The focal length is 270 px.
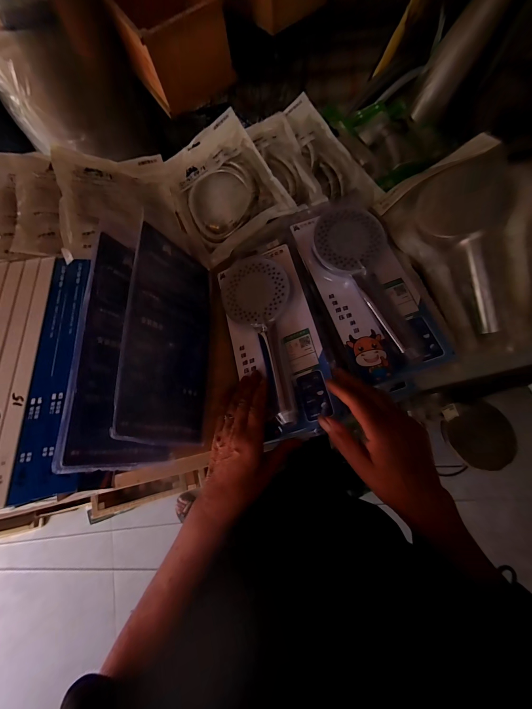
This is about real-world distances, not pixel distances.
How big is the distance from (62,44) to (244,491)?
185.2 centimetres

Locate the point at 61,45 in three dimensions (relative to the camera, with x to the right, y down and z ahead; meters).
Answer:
(-0.850, -1.282, 1.132)

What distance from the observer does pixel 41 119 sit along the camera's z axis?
4.237 feet

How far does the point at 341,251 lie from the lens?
1.292 ft

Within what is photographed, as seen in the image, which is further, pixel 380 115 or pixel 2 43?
pixel 2 43

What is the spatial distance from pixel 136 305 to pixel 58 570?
1557 millimetres

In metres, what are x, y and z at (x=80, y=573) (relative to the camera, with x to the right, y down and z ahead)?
(-0.822, 0.973, 1.210)

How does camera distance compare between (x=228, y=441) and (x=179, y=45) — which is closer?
(x=228, y=441)

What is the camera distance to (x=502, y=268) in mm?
375

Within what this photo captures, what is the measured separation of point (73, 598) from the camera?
1.186 m

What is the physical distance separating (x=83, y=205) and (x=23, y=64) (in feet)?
4.530

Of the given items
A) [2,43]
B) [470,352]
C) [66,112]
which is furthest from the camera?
[66,112]

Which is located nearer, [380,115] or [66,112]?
[380,115]

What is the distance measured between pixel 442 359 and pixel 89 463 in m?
0.432

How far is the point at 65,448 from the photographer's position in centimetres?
25.7

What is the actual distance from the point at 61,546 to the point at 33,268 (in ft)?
4.713

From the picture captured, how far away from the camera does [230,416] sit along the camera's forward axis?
1.133 ft

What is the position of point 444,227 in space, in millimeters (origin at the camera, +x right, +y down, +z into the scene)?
(251, -179, 384)

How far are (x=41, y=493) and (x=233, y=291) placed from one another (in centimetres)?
32.4

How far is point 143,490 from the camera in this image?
1069mm

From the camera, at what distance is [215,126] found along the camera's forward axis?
22.17 inches

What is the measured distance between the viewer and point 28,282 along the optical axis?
1.257 ft

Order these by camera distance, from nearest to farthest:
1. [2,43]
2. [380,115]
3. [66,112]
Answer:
[380,115] → [2,43] → [66,112]
